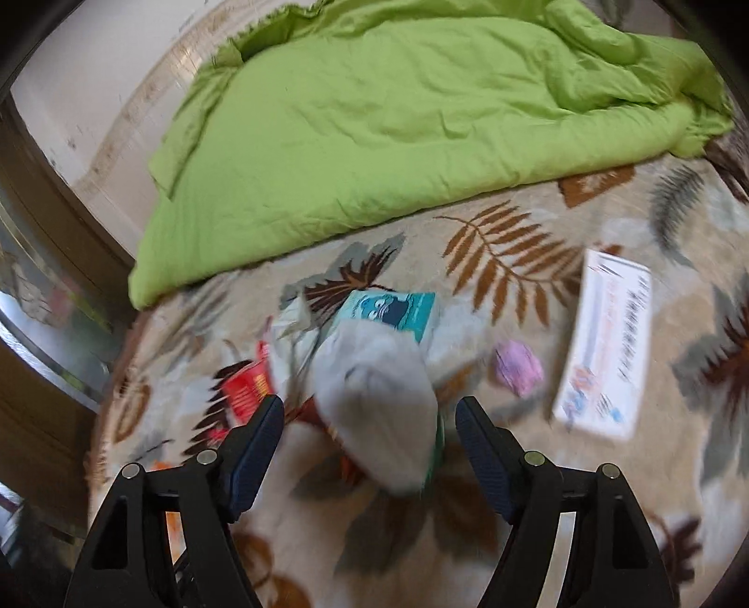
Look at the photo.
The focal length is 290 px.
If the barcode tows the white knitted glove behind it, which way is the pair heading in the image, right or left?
right
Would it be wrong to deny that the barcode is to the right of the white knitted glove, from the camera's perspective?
yes
